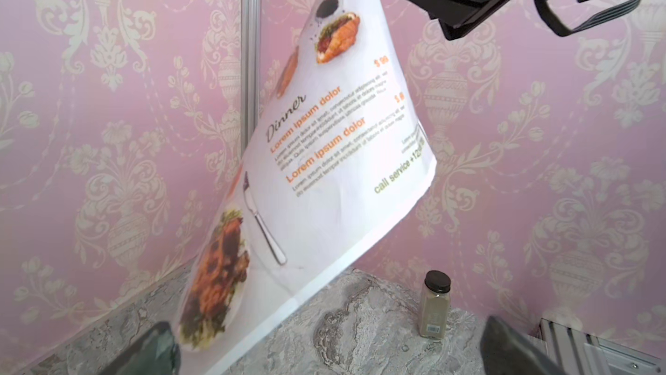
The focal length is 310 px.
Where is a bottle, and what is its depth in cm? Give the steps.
Position in the image: (437, 283)
Edge pixels: (430, 337), (439, 271)
Span in pixels = √((439 − 430)² + (337 − 271)²) = 67 px
Real span ≈ 11.4 cm
Distance = focal length × real span / span in pixels = 310 × 11.4 / 67 = 52.7 cm
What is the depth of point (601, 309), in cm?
58.5
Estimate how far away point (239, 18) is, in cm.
75.6
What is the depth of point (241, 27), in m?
0.764
